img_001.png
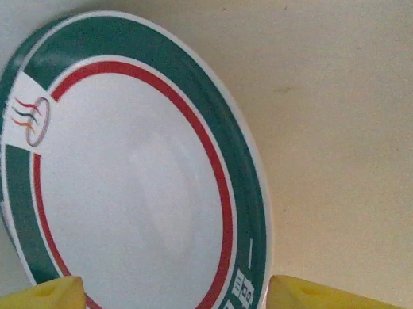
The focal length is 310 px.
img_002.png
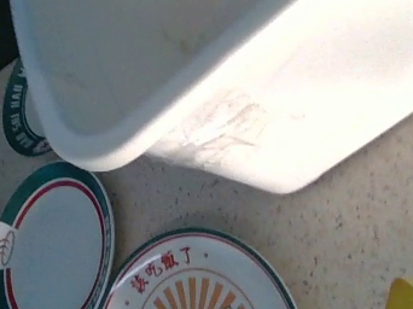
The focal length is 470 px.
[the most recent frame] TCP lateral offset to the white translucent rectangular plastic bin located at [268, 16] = Right 3.0 cm
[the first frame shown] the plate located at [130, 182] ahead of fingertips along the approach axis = 8.6 cm
